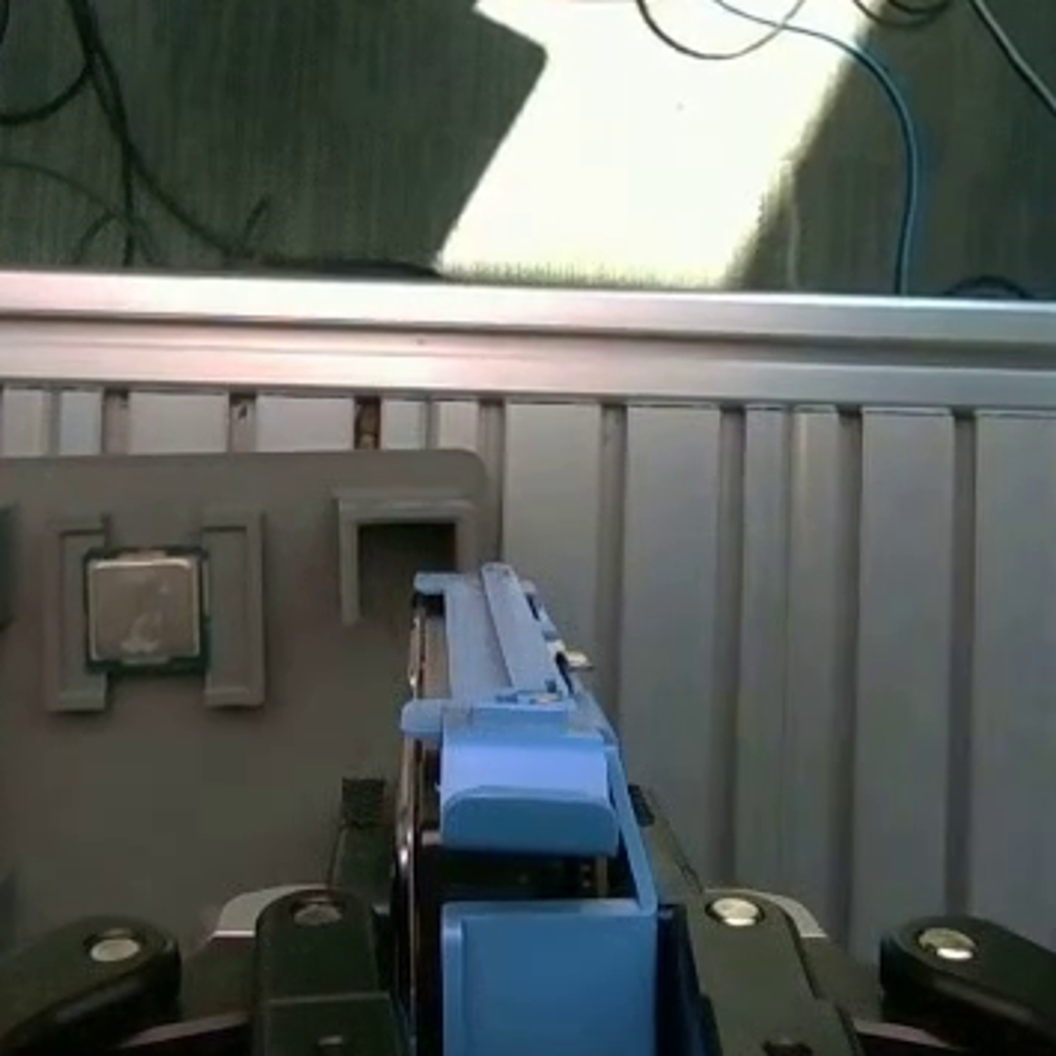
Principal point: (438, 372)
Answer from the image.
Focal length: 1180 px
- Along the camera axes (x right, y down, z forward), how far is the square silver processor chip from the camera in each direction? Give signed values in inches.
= (-3.5, 2.6, 13.9)
